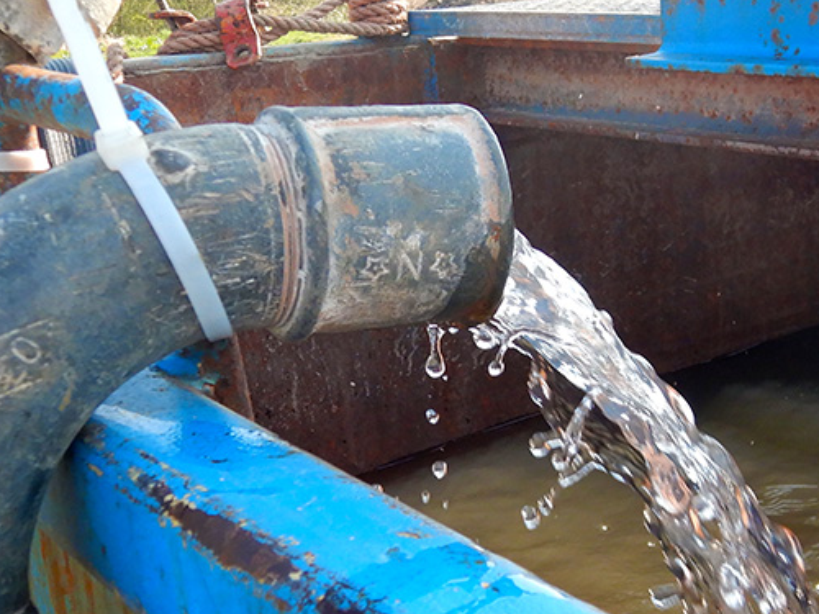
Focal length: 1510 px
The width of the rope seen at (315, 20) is 0.03 metres.
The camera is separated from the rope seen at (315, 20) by 2.42 metres.
